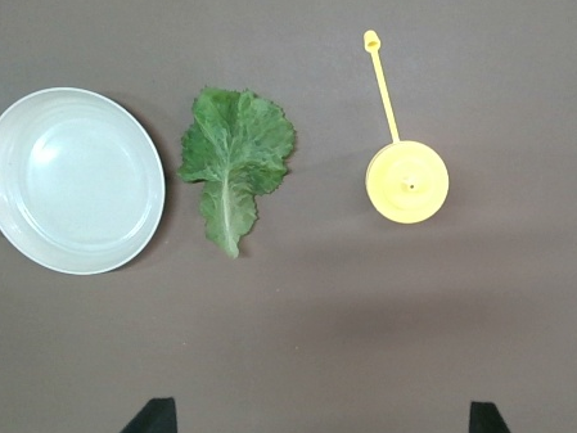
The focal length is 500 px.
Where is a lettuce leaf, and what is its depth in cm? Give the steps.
Position in the image: (238, 141)
Opposite edges: (200, 210), (262, 97)
Size in pixels = sqrt((262 - 200)**2 + (210 - 97)**2) = 129 px
Physical size ~ 13.8 cm
Depth = focal length * physical size / size in pixels = 500 * 13.8 / 129 = 53.5 cm
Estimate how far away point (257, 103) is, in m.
0.521
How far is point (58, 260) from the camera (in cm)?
54.7
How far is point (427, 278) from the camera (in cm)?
55.3
